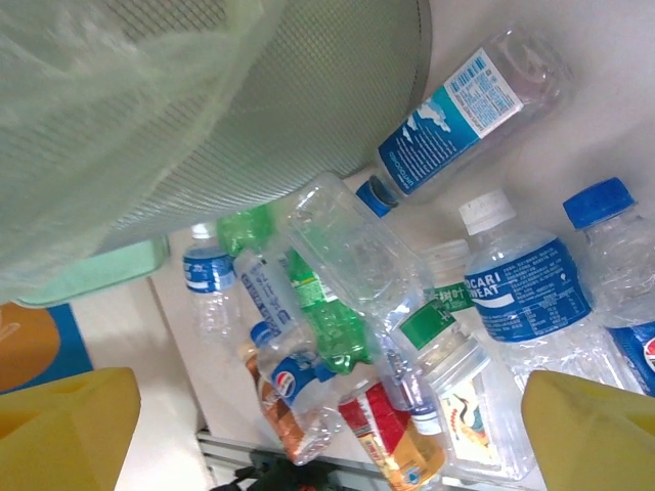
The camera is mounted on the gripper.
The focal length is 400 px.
Query: what is distance of pixel 145,454 to the camera
(1) 74.0 cm (2) 123.7 cm (3) 206.6 cm
Result: 1
Query: Tell me the distance from the viewpoint to pixel 625,220.
(1) 11.2 cm (2) 21.4 cm (3) 40.8 cm
Result: 2
Query: Estimate the distance that separates pixel 250,246 and pixel 246,227.
(1) 2.0 cm (2) 6.4 cm (3) 3.6 cm (4) 11.3 cm
Result: 1
Query: Tell which is farther away: pixel 228,295 or pixel 455,183.
(1) pixel 228,295 (2) pixel 455,183
Result: 1
Query: Depth-wise, pixel 246,227 or pixel 564,30: which comes first?
(1) pixel 564,30 (2) pixel 246,227
Result: 1
